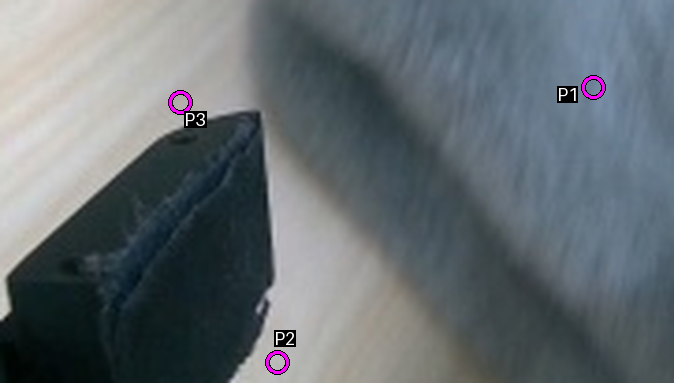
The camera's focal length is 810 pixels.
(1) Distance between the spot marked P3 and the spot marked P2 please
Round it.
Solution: Close to 0.07 meters.
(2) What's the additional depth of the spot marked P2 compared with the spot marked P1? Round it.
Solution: 0.04 meters farther.
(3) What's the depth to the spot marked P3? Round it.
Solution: Close to 0.20 meters.
